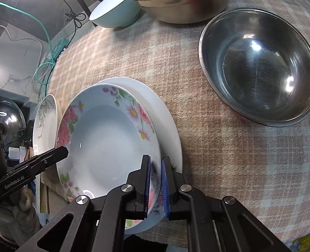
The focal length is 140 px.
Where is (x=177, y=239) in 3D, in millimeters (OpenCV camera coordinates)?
(28, 141, 135)

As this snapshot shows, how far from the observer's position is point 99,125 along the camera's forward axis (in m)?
0.185

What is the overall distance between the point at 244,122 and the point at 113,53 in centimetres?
22.5

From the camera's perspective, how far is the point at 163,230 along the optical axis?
0.478 feet

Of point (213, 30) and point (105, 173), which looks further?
point (105, 173)

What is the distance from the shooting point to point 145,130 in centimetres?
13.8

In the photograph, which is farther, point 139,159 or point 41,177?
point 41,177

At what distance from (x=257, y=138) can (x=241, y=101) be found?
0.041m

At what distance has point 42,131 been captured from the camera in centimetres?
31.2

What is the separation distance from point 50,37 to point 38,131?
0.475 metres

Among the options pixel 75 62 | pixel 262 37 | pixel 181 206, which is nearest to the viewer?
pixel 181 206

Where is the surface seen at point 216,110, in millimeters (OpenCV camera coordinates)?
(63, -16, 139)

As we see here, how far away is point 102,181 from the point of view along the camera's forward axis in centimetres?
17.6

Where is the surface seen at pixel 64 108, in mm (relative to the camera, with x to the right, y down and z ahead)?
(-200, -39, 274)

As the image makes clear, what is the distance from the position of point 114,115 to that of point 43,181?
1.131ft

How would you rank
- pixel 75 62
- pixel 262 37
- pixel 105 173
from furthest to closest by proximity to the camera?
pixel 75 62
pixel 105 173
pixel 262 37

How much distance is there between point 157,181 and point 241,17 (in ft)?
0.553

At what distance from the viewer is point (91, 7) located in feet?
1.091

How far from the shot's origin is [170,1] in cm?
10.7

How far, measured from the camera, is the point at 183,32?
16.7 centimetres

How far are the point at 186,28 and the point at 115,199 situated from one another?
0.211 m

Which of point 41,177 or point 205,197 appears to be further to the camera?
point 41,177

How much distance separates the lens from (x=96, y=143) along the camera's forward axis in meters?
0.187
